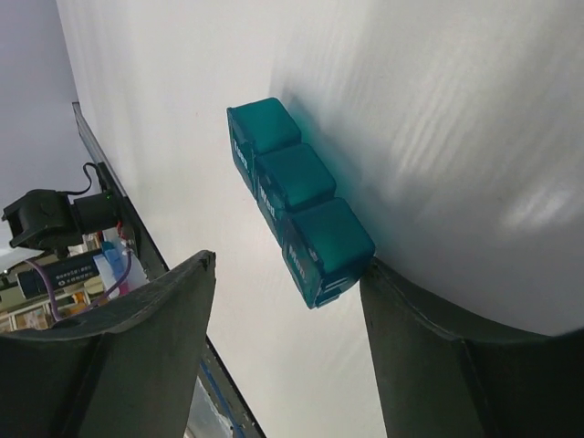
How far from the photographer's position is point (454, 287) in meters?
0.118

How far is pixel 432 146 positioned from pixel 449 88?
0.058 ft

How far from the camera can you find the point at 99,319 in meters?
0.079

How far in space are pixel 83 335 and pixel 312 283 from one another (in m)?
0.080

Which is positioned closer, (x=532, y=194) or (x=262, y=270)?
(x=532, y=194)

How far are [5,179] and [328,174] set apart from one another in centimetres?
91.4

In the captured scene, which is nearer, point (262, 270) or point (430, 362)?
point (430, 362)

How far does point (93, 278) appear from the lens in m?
0.913

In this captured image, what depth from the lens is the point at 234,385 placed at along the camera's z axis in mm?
384

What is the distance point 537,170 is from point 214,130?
0.189 metres

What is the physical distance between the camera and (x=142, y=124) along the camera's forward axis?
0.369 m

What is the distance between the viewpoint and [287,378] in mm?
254

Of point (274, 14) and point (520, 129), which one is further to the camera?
point (274, 14)

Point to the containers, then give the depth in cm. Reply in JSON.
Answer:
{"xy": [296, 196], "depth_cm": 13.1}

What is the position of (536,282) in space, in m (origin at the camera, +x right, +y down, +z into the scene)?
(0.066, 0.017, 0.097)

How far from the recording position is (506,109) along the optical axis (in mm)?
90

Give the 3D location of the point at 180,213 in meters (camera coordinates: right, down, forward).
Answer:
(-0.112, -0.005, 0.352)

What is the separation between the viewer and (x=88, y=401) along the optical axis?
64 millimetres
